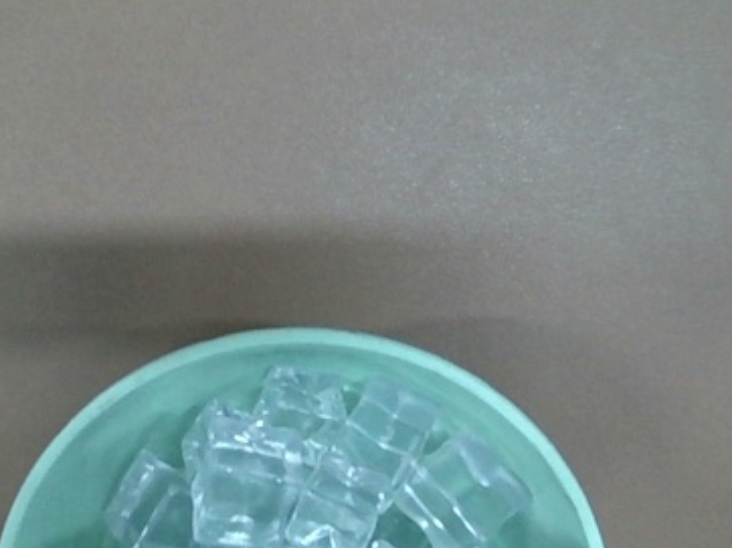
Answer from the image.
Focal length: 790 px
Give me the depth of the bowl at pixel <49, 492>. I need it in metres. Leave out the unit. 0.165
How far does the point at <522, 231> sit from the point at <704, 47> in metres? Leave out the unit. 0.066
What's the distance to the point at <522, 231> from the camera position in metres? Leave out the unit. 0.211
